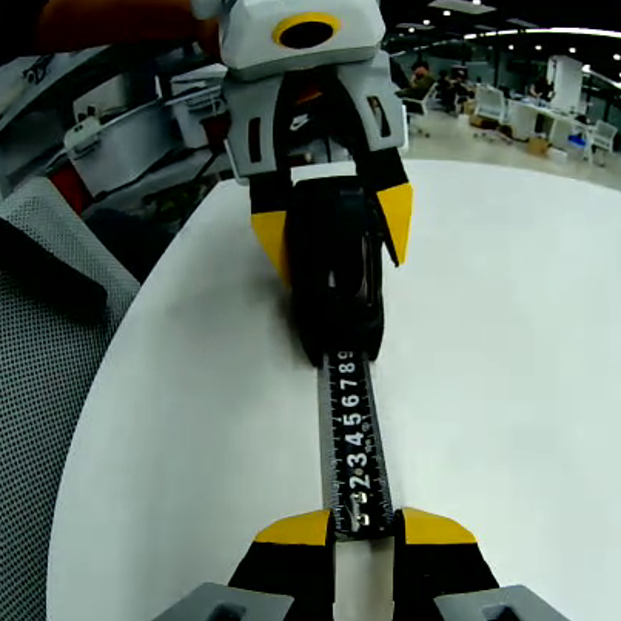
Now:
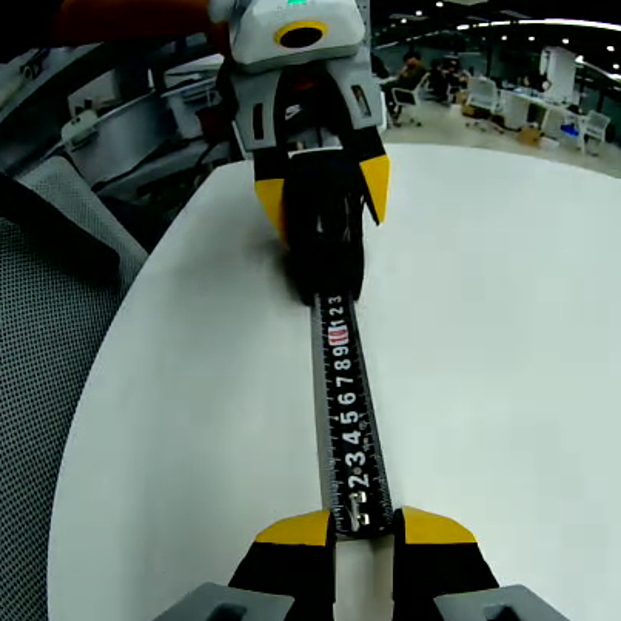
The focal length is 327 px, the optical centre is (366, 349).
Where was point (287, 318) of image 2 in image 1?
[289, 378]
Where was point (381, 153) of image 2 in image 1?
[402, 180]
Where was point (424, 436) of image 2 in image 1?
hidden
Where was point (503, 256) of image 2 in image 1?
[529, 299]
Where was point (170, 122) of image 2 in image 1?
[175, 131]
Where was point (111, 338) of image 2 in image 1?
[100, 385]
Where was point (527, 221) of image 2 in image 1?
[552, 253]
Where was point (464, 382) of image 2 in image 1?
[488, 464]
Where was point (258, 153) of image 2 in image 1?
[254, 179]
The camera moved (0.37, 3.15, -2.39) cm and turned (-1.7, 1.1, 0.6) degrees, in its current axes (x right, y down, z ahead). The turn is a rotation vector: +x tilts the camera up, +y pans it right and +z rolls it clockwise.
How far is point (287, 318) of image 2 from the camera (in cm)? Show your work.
Same point in image 1: (289, 378)
Lens distortion: small
Without the rotation = (289, 378) rotated by (1.7, -1.1, -0.6) degrees = (283, 369)
Parallax in y = 369 - 318 = 51 px
Pixels from centre = 369 - 349 = 20 px
Depth = (focal length * move down - pixels from centre * move ahead) / parallax = (327 * 3.15 - 20 * (-2.39)) / 51 = (1030.05 - (-47.8)) / 51 = 1077.85 / 51 = 21.1 cm
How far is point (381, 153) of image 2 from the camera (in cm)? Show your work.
Same point in image 1: (402, 180)
Lens distortion: too large to triangulate
Depth by eye: about 18.8 cm
